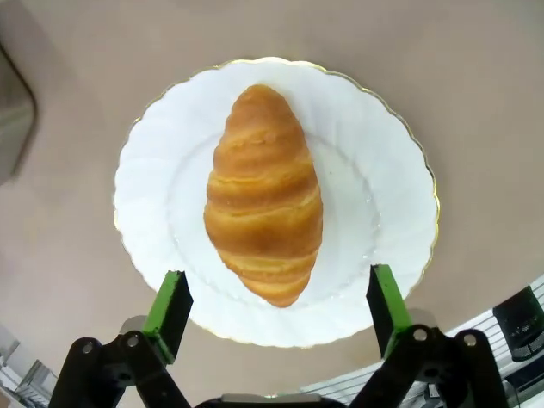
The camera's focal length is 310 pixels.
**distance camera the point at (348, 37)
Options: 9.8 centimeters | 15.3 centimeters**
15.3 centimeters

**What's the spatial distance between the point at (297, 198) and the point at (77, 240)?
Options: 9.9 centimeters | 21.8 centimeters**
21.8 centimeters

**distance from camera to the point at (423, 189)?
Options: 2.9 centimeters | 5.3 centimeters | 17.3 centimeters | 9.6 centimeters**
17.3 centimeters

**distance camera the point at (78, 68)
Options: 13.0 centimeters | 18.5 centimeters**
18.5 centimeters

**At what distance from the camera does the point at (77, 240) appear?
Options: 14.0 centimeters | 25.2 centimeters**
25.2 centimeters

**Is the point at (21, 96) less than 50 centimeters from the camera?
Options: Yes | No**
Yes

